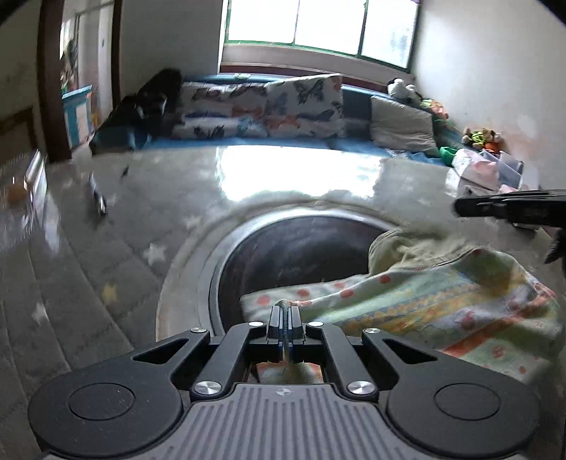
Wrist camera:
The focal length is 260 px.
Find the distance between the spot at pixel (365, 96) and the small patterned garment located at (442, 304). Use a full sentence.
Answer:
The distance separating the spot at pixel (365, 96) and the small patterned garment located at (442, 304) is roughly 200.1 cm.
Which one is closer to the lens, the spot at pixel (428, 124) or the spot at pixel (353, 331), in this image? Use a full sentence.
Answer:
Comparing the spot at pixel (428, 124) and the spot at pixel (353, 331), the smaller distance from the camera belongs to the spot at pixel (353, 331).
camera to the small patterned garment located at (442, 304) distance pls
Use a full sentence.
Answer:
In this image, the depth of the small patterned garment located at (442, 304) is roughly 17.4 cm.
How far off is the spot at pixel (210, 320) from whoever took this picture? Use a full sentence.
Answer:
From the viewpoint of this photo, the spot at pixel (210, 320) is 18.5 cm away.
Find the distance between the spot at pixel (117, 353) and the camera. Use a full sentence.
Answer:
Relative to the camera, the spot at pixel (117, 353) sits at a depth of 14.7 cm.
